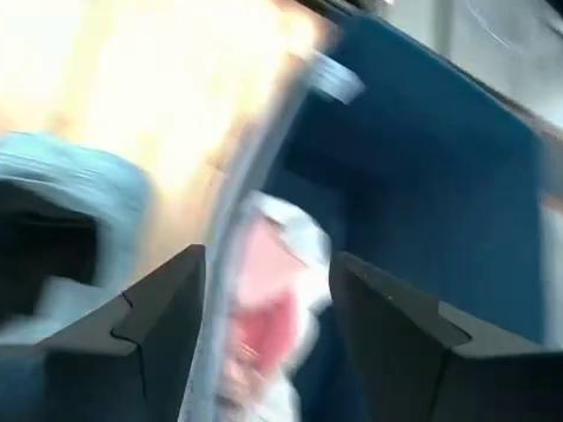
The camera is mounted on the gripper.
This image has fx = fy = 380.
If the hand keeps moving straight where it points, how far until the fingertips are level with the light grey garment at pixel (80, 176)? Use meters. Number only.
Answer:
0.275
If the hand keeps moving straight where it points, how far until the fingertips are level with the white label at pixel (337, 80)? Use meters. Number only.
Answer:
0.273
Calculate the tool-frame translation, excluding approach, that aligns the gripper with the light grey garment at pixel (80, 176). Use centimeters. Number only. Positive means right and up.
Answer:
-16.0, -4.6
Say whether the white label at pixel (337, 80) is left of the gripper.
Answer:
nope
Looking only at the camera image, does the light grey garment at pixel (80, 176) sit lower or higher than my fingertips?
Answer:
higher
